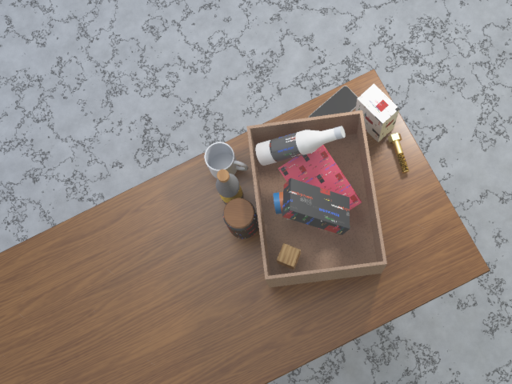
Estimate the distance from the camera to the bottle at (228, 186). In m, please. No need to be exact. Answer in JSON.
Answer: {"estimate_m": 2.0}
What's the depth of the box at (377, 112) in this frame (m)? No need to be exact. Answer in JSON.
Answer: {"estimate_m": 2.0}
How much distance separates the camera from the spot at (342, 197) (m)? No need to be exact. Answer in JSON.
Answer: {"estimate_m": 2.0}
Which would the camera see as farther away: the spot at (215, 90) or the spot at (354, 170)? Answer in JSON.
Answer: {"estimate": "spot at (215, 90)"}
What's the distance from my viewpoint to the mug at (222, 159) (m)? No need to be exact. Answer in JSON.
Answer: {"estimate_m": 2.2}
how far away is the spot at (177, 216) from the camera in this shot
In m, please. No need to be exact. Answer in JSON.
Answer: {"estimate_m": 2.1}
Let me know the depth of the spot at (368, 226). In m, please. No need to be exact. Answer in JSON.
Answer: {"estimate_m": 2.1}
